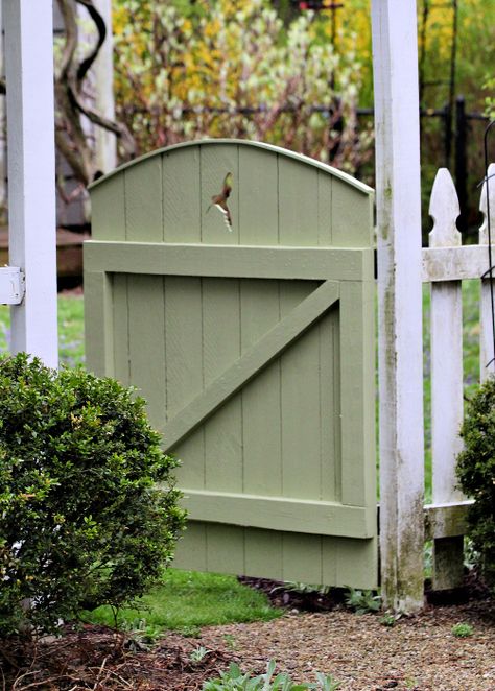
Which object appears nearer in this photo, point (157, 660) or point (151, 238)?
point (157, 660)

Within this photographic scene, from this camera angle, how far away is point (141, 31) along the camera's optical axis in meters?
28.3

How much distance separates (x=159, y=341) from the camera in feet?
30.0

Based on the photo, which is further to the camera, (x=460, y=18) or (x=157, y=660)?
(x=460, y=18)

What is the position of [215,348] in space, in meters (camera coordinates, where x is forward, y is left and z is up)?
(8.91, 0.12, -0.01)

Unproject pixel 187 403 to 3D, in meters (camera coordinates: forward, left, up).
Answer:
(9.05, 0.23, -0.23)

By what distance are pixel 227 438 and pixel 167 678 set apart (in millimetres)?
2319

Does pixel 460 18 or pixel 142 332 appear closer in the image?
pixel 142 332

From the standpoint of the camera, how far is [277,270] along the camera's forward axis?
8469mm

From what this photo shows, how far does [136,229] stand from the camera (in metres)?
9.20

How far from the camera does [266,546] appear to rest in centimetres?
876

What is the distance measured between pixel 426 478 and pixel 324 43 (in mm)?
19010

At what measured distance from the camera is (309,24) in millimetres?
30375

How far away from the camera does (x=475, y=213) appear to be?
28.3 metres

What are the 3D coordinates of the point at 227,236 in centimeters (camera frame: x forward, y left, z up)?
(879, 8, 41)

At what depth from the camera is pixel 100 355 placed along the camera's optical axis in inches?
368

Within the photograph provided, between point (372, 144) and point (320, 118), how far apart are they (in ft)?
9.03

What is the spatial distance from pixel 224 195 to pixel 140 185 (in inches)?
19.0

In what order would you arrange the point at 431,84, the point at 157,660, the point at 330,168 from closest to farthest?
the point at 157,660 → the point at 330,168 → the point at 431,84

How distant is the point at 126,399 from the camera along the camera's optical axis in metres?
6.45

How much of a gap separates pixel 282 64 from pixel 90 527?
20760 millimetres

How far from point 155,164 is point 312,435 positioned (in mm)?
1339

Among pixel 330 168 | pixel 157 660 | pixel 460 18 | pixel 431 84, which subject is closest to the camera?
pixel 157 660
